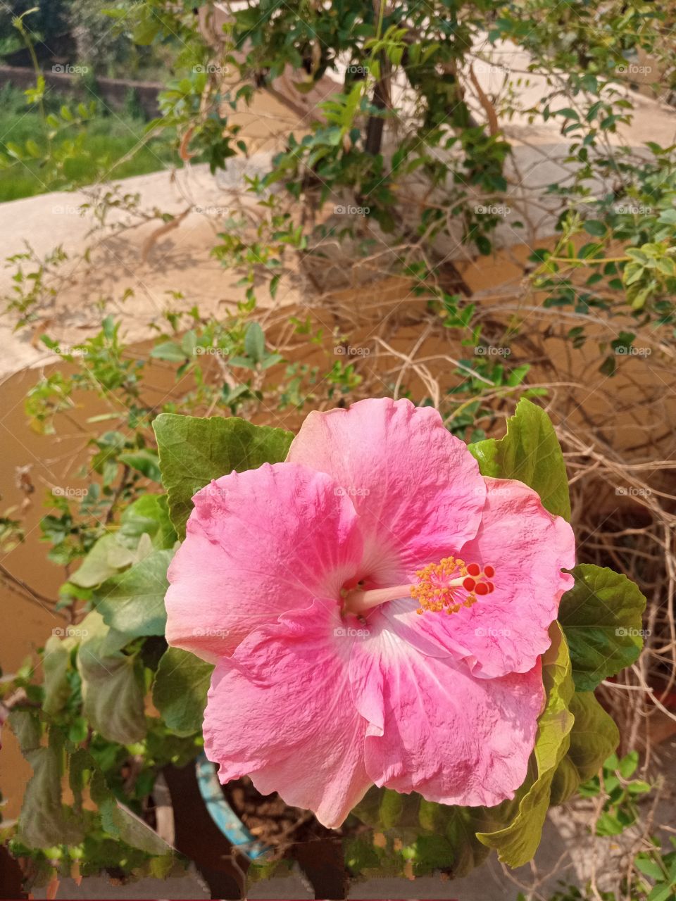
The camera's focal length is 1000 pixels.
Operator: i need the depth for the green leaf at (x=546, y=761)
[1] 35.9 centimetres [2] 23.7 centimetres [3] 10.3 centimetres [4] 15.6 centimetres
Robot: 1
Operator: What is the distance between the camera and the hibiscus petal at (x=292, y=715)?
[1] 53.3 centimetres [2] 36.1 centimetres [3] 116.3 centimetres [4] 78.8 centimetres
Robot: 2
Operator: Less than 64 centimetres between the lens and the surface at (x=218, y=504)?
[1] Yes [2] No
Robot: 1
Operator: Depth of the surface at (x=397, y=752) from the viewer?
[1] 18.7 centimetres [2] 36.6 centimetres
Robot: 2
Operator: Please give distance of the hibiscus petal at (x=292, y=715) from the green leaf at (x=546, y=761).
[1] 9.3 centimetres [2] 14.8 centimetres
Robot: 1
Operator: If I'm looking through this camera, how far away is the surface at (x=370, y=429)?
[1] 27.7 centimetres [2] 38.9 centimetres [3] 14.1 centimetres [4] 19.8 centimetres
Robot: 2
